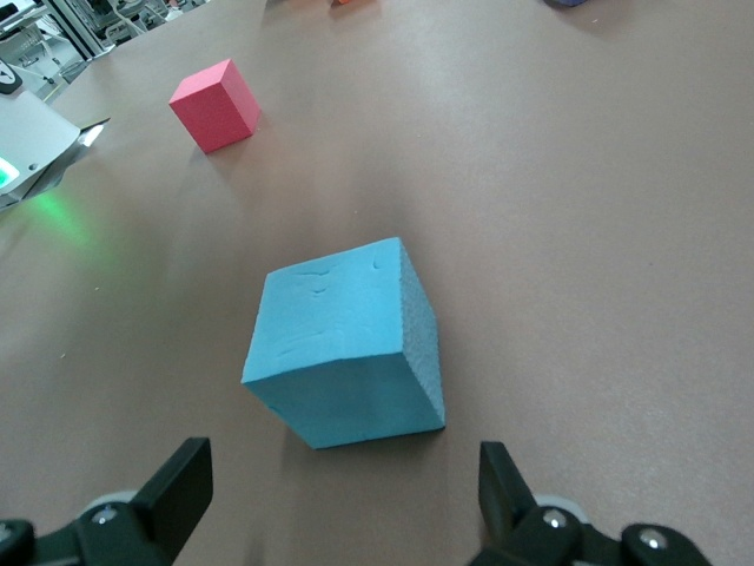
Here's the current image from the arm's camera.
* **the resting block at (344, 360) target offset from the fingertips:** 0.1 cm left, 3.4 cm up, 0.1 cm back.
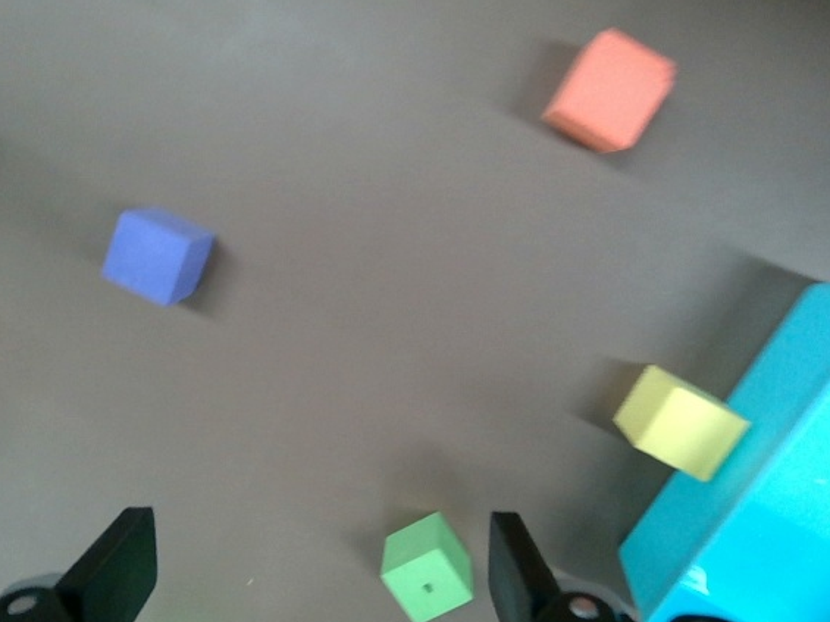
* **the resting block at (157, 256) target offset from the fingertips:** 15.7 cm left, 7.4 cm up, 31.5 cm forward.
